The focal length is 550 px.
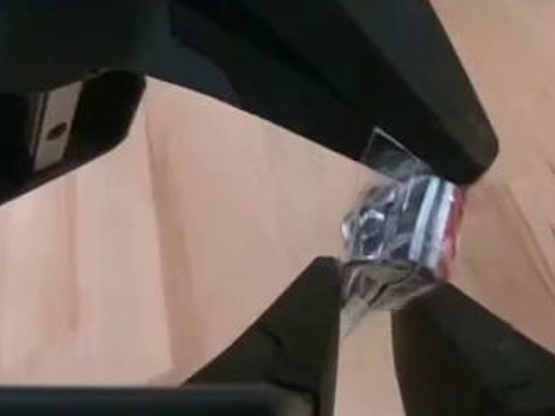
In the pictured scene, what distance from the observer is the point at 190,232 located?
246 mm

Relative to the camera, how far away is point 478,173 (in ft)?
0.260

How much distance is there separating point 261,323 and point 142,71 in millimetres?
48

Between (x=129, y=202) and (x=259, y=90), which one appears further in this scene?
(x=129, y=202)

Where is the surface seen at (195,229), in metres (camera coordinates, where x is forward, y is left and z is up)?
(0.245, 0.035, -0.009)

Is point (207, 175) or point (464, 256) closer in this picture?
point (464, 256)

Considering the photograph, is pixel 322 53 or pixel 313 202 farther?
pixel 313 202

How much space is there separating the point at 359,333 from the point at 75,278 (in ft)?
0.477

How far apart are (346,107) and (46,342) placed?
0.222m

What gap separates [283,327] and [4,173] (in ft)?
0.309

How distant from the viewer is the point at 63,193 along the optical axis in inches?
11.79

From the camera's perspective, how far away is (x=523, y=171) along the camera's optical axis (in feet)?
0.610

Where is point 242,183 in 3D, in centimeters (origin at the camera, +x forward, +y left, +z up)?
(24.4, 1.5, 1.1)

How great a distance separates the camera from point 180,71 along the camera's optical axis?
9.1cm

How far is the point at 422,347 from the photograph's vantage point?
0.260ft

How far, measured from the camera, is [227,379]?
0.062 metres

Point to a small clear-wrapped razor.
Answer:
[398, 229]

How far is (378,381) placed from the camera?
0.587 ft
